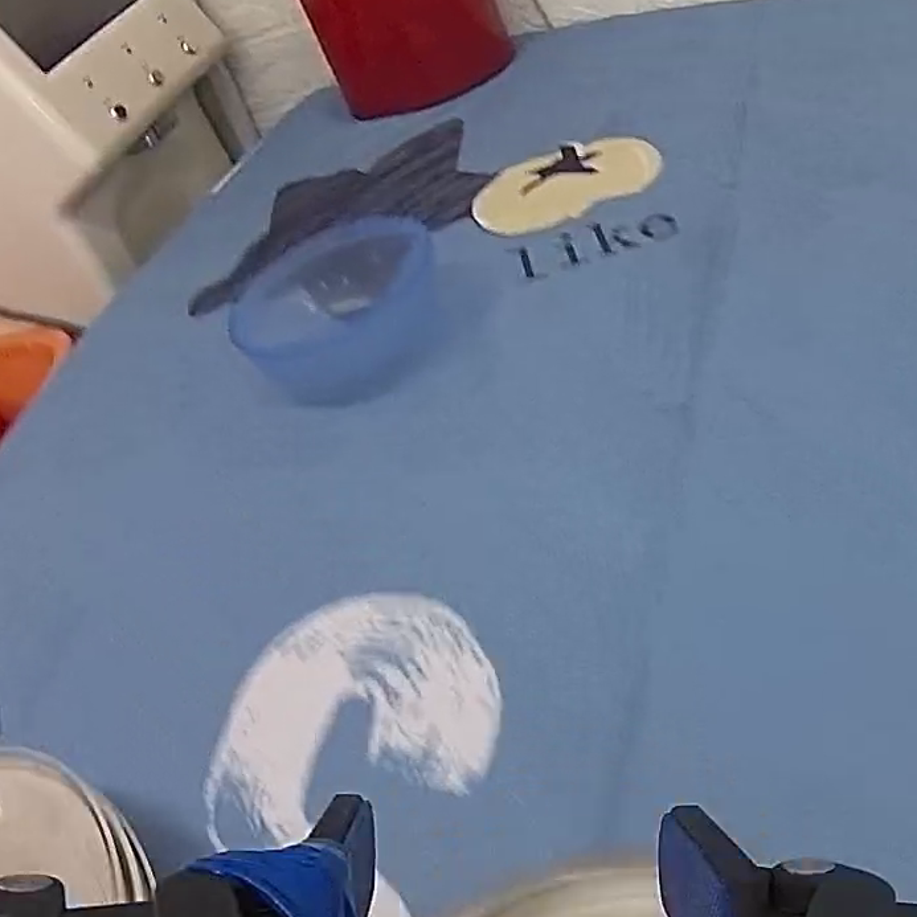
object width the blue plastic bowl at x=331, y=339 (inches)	3.8
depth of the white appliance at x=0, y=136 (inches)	24.6
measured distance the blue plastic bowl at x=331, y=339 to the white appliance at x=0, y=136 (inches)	18.2
